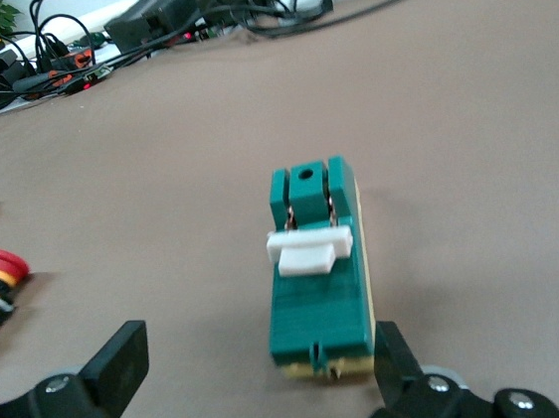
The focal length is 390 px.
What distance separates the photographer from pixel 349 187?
0.209m

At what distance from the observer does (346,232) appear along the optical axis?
0.171 m

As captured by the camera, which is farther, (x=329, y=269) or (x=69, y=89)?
(x=69, y=89)

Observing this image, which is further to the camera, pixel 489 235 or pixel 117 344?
pixel 489 235

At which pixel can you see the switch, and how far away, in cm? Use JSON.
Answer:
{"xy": [321, 292], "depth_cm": 17.3}

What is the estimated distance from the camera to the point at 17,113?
679 mm

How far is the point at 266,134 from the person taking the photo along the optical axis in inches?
13.52

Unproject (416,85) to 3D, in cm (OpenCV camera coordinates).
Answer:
(11.4, -10.3, 31.5)

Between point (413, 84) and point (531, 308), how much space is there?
21.3 centimetres

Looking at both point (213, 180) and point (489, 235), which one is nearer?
point (489, 235)

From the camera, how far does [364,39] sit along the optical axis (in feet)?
1.350

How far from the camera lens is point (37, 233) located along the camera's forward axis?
36.1cm

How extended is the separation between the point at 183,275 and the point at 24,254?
18.1cm

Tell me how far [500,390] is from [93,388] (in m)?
0.115

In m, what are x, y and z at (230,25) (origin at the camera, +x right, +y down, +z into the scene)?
(-0.077, -0.287, 0.597)

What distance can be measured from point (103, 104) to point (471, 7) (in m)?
0.480

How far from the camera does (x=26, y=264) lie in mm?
306

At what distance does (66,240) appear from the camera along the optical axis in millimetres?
336
